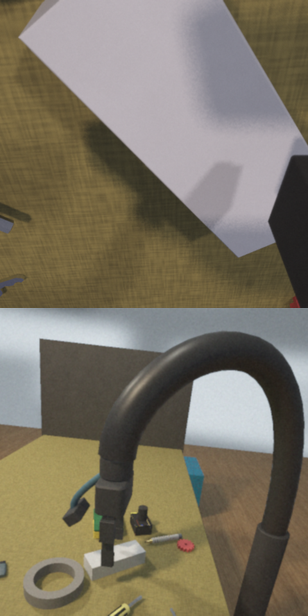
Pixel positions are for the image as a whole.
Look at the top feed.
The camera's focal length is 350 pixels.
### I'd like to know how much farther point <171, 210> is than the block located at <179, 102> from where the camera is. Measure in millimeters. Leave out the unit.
79

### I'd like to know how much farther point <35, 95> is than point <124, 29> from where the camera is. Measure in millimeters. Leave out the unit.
47

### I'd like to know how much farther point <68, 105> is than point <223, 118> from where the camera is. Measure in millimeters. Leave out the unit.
32

